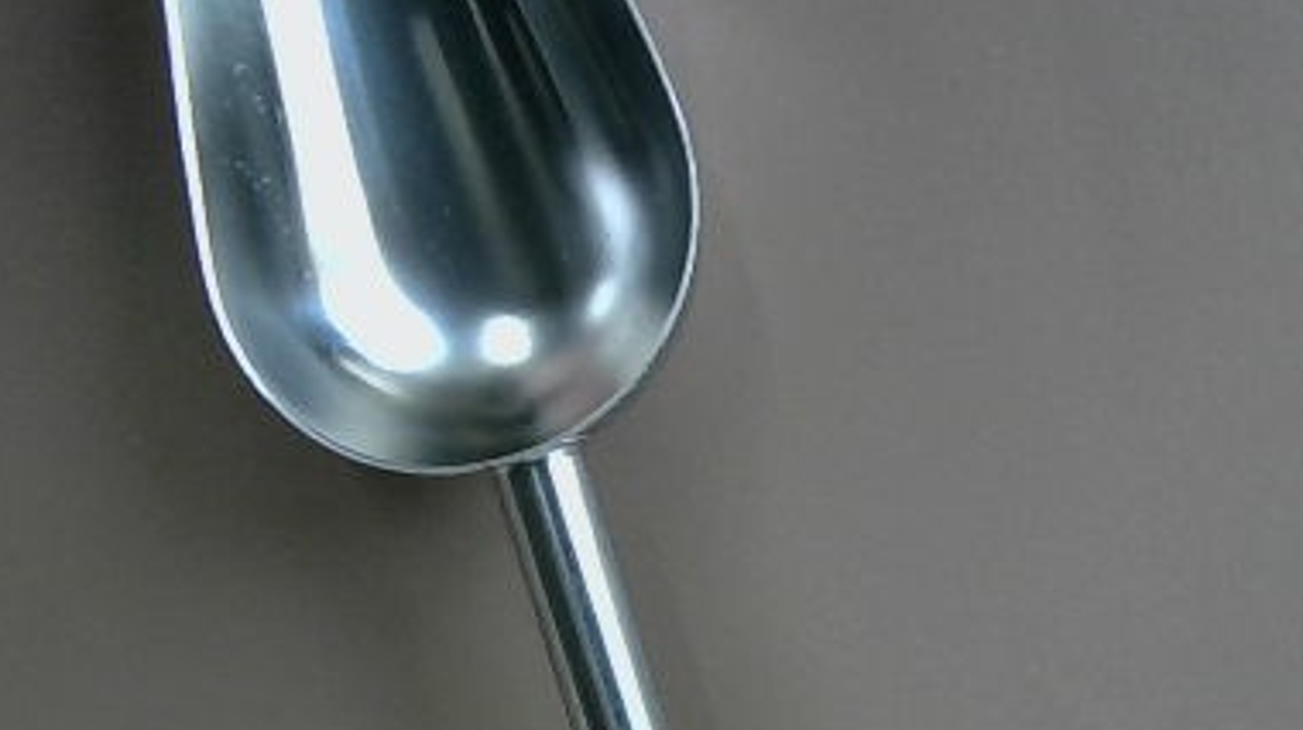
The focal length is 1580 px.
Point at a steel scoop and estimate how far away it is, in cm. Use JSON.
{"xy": [437, 152], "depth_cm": 31.7}
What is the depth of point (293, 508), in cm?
35.7
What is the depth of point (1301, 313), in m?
0.335
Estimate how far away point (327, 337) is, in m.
0.314
